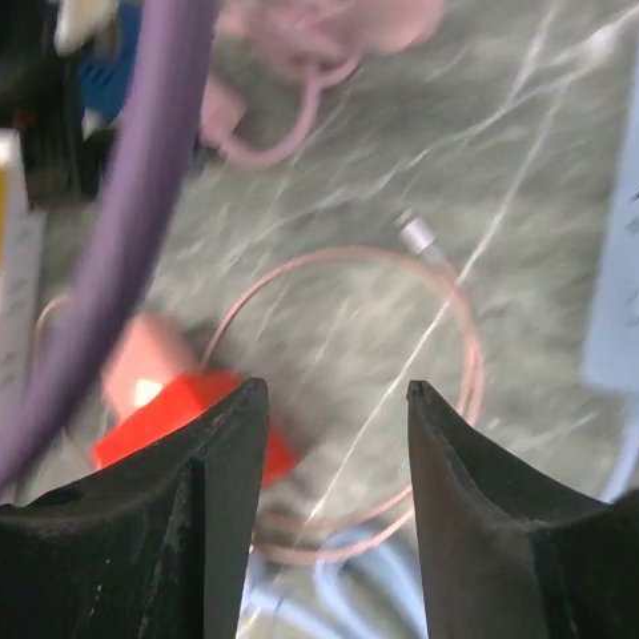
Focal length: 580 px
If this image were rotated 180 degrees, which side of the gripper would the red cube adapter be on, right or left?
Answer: right
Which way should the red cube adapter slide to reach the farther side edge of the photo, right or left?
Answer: right
